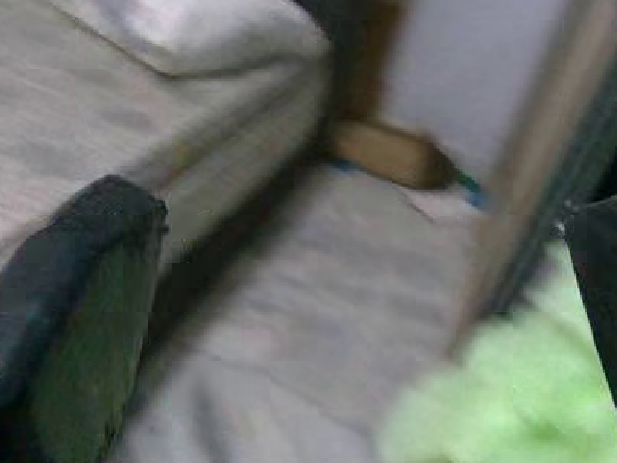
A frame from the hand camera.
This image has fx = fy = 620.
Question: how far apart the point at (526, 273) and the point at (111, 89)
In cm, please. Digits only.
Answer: 67.8

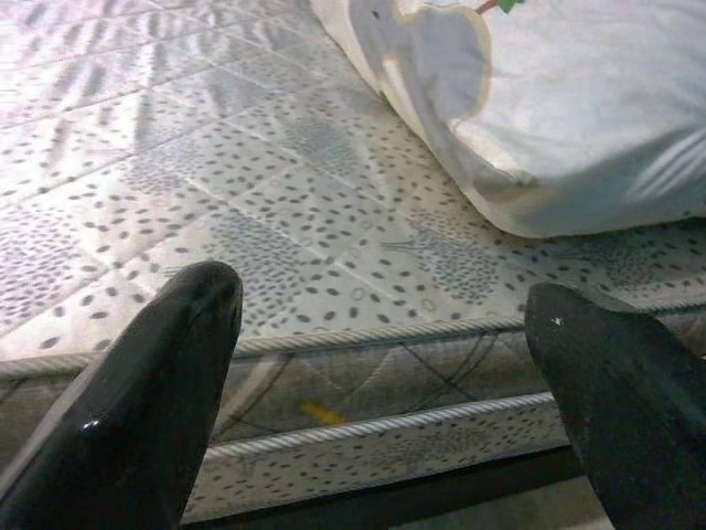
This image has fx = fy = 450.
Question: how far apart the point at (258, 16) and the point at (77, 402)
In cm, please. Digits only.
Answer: 76.2

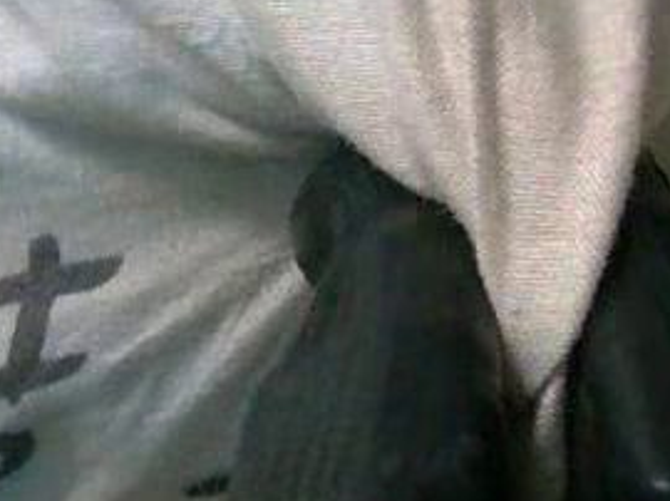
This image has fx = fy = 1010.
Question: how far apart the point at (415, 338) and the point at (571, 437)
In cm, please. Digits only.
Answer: 1.3

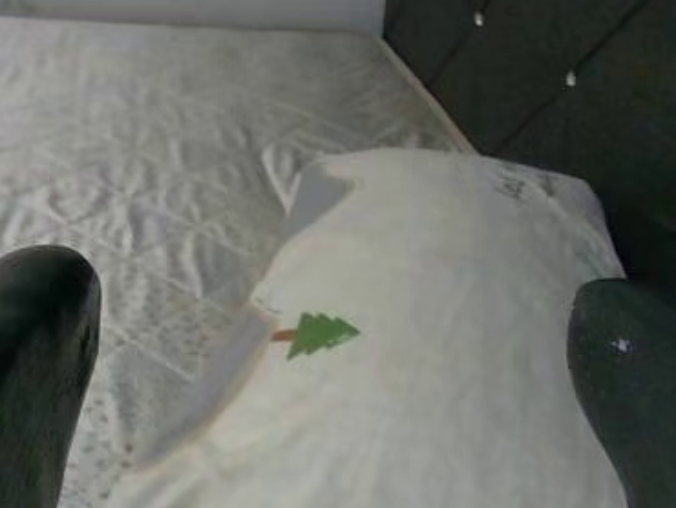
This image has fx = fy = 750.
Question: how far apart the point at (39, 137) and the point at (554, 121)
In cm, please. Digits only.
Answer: 65.8

